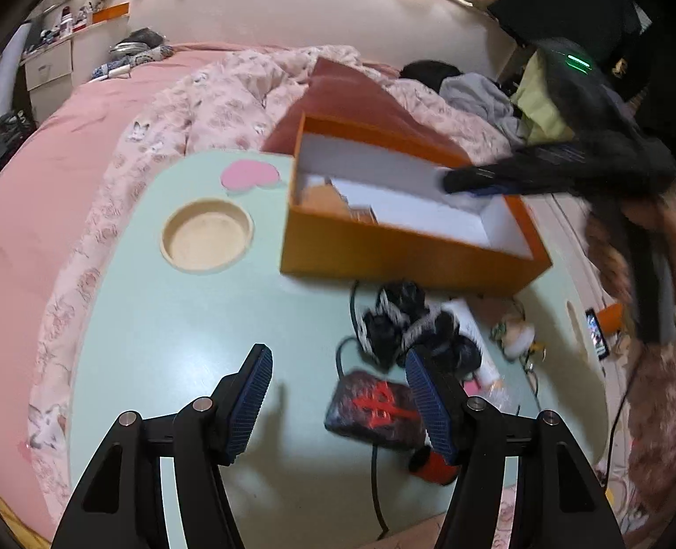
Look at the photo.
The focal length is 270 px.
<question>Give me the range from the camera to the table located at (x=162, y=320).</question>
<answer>15.3 cm</answer>
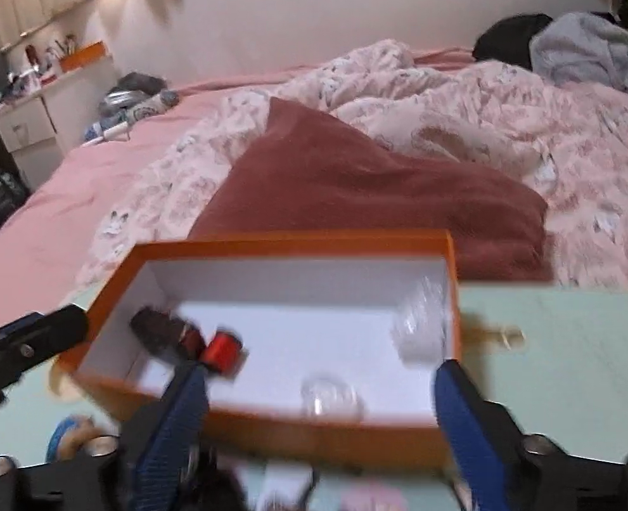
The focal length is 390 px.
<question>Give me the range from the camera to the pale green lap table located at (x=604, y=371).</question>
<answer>19.5 cm</answer>
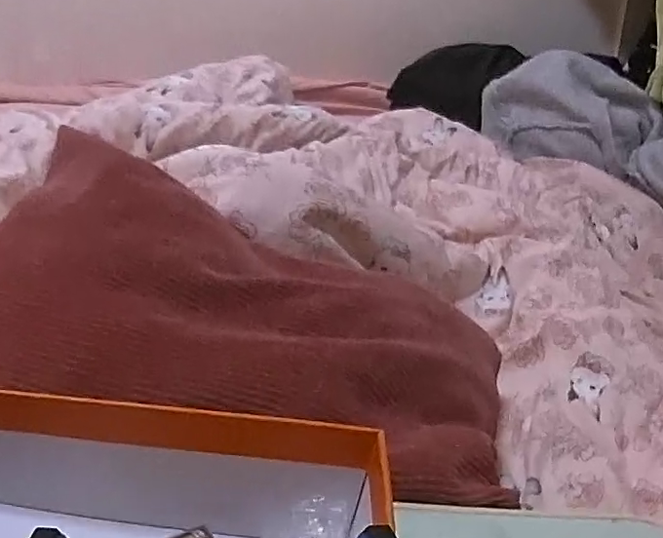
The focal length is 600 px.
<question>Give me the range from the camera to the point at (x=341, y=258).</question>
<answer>49.8 cm</answer>
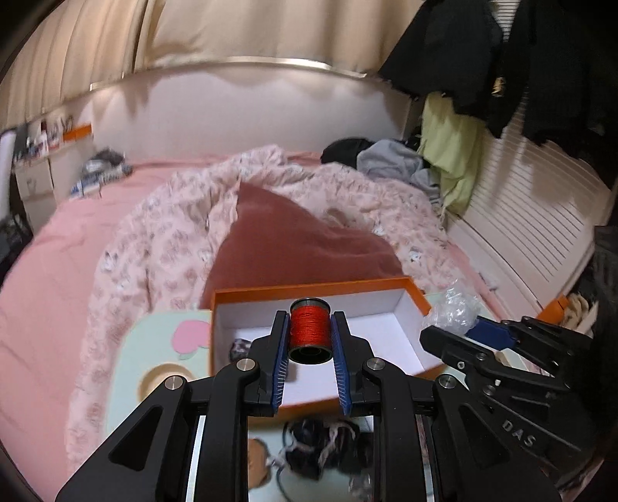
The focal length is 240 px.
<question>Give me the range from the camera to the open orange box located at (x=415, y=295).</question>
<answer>27.5 cm</answer>
